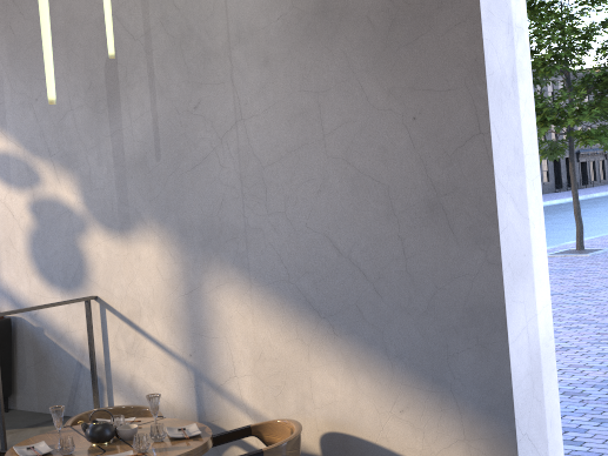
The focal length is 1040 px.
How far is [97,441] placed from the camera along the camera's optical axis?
18.0 feet

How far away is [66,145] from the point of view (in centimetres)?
705

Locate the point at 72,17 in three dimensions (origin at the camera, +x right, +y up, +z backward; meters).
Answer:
(-1.56, 1.42, -6.90)

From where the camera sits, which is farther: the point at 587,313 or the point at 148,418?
the point at 587,313

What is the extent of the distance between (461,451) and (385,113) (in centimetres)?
177

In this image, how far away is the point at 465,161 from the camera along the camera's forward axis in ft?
17.1

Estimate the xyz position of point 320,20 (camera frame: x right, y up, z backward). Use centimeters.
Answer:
(9, 113, -565)

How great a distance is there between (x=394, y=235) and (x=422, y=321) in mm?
465

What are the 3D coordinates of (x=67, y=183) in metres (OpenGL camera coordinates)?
(-1.62, 0.30, -7.08)

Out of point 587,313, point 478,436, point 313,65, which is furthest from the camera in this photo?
point 587,313

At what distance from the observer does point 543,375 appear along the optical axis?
543 cm

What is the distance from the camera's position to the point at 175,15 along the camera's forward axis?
6312mm

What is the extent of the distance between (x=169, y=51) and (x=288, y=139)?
108 centimetres

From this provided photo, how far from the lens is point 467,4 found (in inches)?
201

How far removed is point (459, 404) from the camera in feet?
17.6

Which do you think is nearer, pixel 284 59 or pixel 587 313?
pixel 284 59

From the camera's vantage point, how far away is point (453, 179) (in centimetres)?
525

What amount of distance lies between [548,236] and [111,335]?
2392 cm

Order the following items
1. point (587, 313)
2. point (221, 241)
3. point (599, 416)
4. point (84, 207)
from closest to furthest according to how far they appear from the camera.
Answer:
point (221, 241), point (84, 207), point (599, 416), point (587, 313)

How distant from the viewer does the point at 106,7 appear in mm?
5904

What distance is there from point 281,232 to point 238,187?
0.41m

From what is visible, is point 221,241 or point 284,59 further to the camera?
point 221,241

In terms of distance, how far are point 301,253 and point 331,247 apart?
0.21 meters
